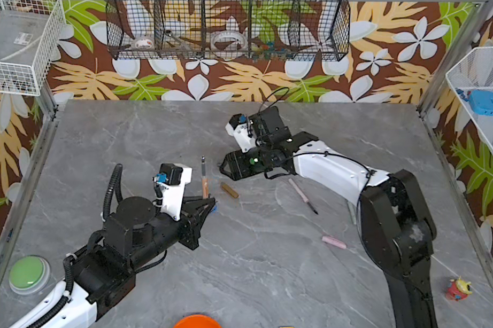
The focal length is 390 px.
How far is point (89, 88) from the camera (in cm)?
121.7
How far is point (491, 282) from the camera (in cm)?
90.5
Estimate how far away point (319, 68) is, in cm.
115.9
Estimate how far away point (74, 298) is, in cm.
52.7
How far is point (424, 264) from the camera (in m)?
0.598
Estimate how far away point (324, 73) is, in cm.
117.3
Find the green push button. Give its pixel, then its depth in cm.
(27, 272), 88.1 cm
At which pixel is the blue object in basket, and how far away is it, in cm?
(482, 101), 87.4 cm
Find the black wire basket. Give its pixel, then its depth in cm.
(217, 15), 98.8 cm
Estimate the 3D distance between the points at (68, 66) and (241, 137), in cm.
58.7
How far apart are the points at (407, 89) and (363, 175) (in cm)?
74.0
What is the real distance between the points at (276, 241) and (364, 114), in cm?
53.8
